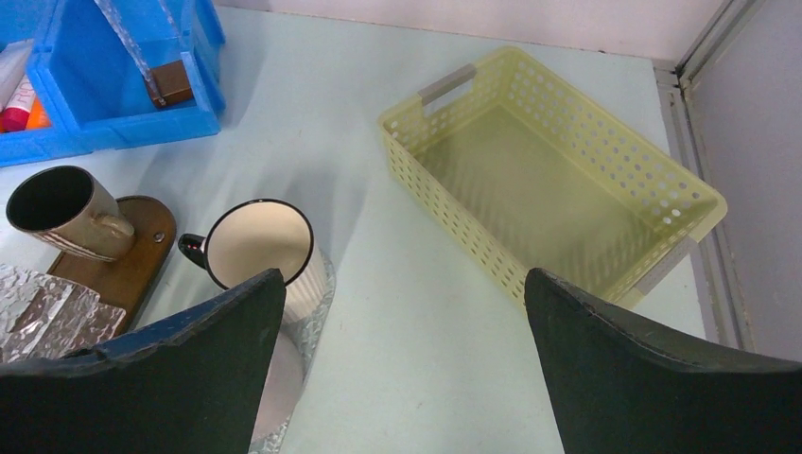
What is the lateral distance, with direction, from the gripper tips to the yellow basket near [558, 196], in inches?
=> Just about 7.1 in to the right.
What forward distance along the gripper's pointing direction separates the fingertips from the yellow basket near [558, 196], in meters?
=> 0.249 m along the approach axis.
